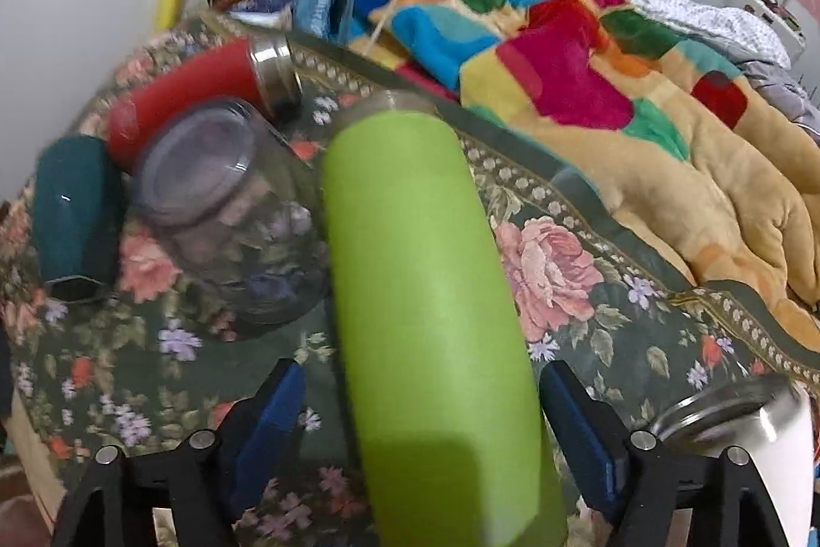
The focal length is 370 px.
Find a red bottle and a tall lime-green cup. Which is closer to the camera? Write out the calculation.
Red bottle: at (251, 70), depth: about 16.3 cm
Tall lime-green cup: at (463, 485), depth: about 8.6 cm
Comparison: 8.6 < 16.3
Closer to the camera: tall lime-green cup
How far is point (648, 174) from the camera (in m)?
0.285
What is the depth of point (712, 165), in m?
0.317
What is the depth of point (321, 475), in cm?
13.9
